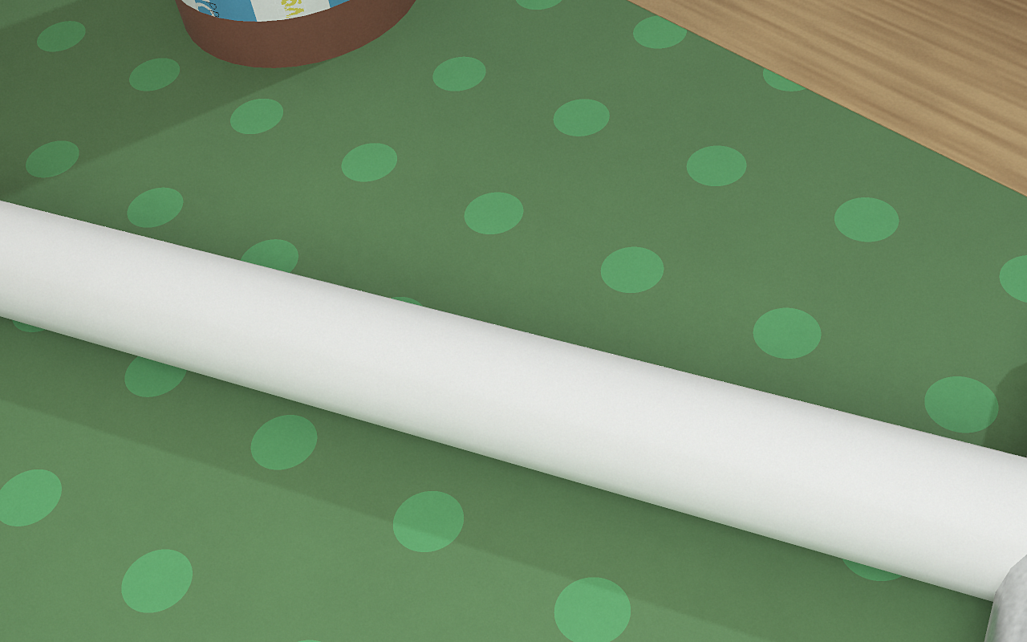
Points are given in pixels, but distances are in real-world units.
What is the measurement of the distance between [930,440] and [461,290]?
0.360ft

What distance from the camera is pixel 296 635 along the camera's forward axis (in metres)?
0.247

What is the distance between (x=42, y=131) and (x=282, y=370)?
13.0 cm

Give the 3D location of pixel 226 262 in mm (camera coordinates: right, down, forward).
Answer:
(-58, -12, 278)

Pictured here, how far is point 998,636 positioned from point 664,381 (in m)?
0.069

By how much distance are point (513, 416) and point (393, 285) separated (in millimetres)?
65

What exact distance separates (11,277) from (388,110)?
0.102 metres

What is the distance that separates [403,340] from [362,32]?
129 mm

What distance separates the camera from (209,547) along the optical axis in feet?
0.858

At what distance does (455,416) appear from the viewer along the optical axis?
25.2 cm

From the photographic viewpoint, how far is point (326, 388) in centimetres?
26.3

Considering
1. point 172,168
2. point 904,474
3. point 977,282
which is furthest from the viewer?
point 172,168

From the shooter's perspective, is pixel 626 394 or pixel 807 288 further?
pixel 807 288

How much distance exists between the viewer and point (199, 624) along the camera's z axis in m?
0.251

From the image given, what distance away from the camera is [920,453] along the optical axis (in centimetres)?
22.6

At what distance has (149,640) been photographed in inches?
9.83

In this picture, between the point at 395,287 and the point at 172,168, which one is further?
the point at 172,168

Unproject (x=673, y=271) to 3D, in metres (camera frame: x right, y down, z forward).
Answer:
(0.034, -0.011, 0.294)

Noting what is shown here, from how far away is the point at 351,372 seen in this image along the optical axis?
10.18 inches

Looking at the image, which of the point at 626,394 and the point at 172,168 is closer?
the point at 626,394

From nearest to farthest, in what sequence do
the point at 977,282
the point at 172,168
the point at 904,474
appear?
1. the point at 904,474
2. the point at 977,282
3. the point at 172,168

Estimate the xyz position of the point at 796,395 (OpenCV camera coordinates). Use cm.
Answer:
(5.6, 1.5, 26.9)

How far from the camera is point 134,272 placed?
27.7 cm
